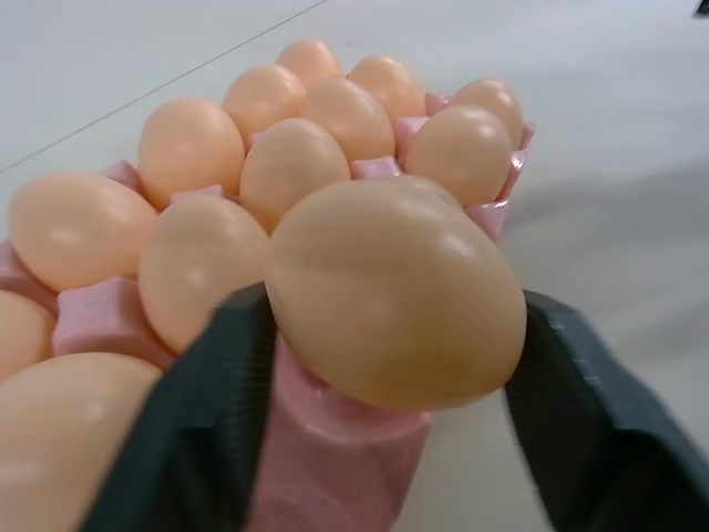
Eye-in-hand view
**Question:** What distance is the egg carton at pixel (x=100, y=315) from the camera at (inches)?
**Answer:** ~4.8 inches

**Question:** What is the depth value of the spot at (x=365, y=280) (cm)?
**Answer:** ~7.5 centimeters

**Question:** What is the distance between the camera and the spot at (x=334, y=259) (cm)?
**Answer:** ~7.8 centimeters

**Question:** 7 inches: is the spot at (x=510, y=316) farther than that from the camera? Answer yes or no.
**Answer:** No

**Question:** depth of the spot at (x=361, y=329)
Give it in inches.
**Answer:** ~2.9 inches

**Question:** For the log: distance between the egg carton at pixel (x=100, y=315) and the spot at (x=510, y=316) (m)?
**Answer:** ~0.110 meters

